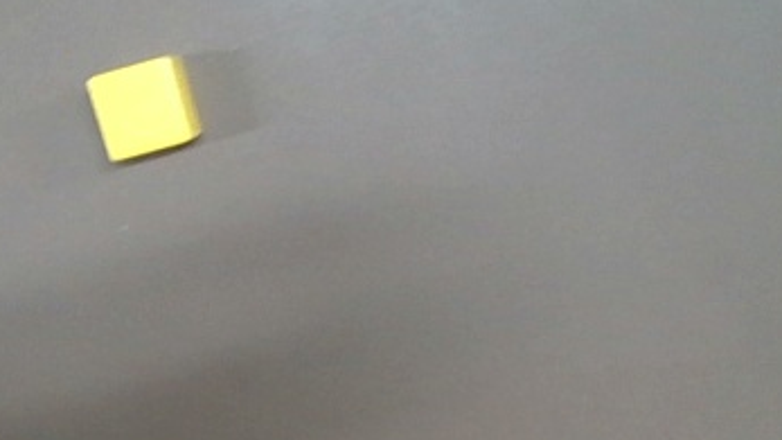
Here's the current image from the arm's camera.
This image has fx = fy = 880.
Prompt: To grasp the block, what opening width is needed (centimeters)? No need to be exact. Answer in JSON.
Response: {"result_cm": 6}

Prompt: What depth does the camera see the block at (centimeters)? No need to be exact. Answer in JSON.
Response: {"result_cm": 51}

